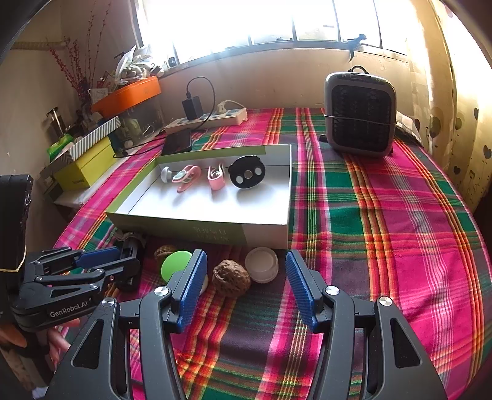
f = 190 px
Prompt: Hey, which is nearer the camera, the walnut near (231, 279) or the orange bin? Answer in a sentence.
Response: It looks like the walnut is nearer.

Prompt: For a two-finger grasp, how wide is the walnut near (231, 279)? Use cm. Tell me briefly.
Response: Maybe 3.0 cm.

